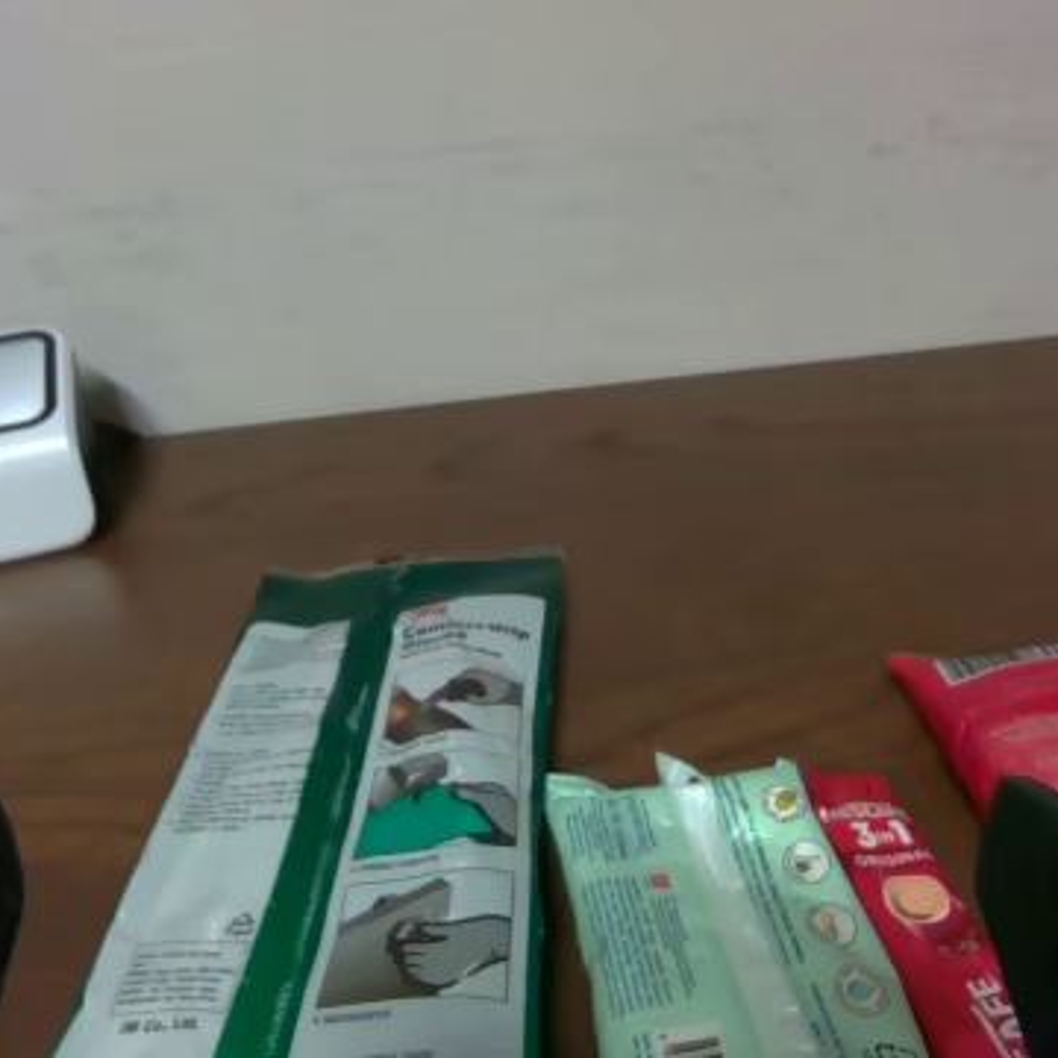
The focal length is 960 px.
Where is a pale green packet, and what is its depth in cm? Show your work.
Location: (742, 971)
Edges: (584, 951), (851, 890)
Span in the image = sqrt((851 - 584)**2 + (951 - 890)**2) = 274 px
Real span ~ 7.4 cm
Depth = focal length * real span / span in the image = 960 * 7.4 / 274 = 25.9 cm
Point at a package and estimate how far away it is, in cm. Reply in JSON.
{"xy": [330, 921], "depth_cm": 26.9}
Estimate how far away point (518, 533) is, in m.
0.48
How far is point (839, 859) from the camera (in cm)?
27.2
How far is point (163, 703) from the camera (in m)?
0.39
